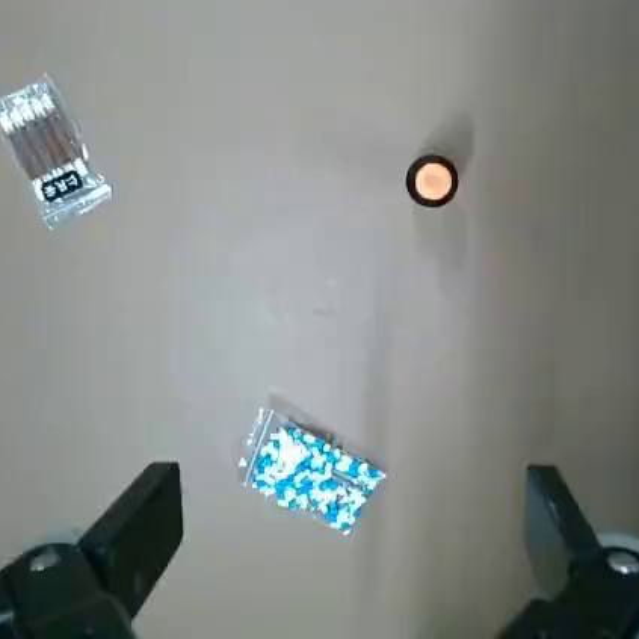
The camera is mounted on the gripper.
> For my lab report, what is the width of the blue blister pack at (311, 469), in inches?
3.9 inches
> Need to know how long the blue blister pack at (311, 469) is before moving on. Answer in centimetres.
14.2 centimetres
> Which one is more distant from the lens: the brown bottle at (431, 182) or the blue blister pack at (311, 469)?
The blue blister pack
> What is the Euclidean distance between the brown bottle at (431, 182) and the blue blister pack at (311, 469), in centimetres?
33.0 centimetres
